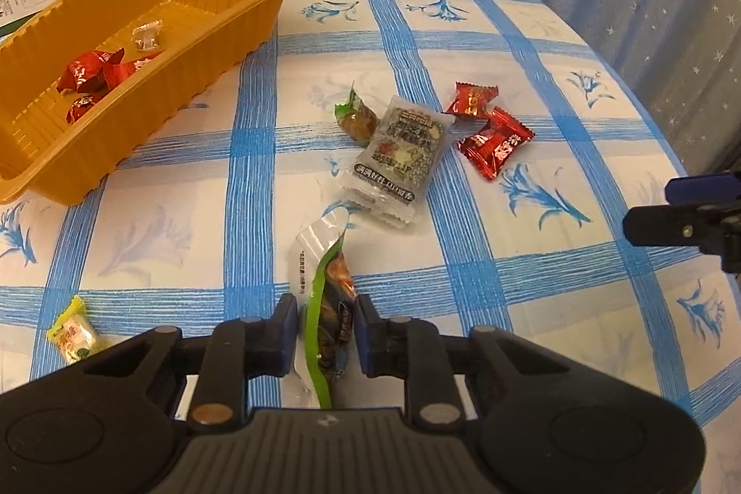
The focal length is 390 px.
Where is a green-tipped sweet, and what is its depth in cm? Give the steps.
Position in the image: (353, 114)
Opposite edges: (341, 128), (369, 107)
Size in pixels = sqrt((369 - 341)^2 + (128 - 107)^2) = 35 px
Actual size: about 2.2 cm
Depth = focal length * actual size / size in pixels = 390 * 2.2 / 35 = 24.5 cm
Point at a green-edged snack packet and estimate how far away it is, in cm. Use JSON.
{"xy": [329, 321], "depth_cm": 14.2}
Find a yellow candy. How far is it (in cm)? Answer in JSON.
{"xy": [74, 337], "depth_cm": 16.2}
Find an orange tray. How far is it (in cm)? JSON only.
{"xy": [211, 50], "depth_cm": 24.3}
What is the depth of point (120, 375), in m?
0.074
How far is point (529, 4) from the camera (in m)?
0.368
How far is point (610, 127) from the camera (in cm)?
25.7
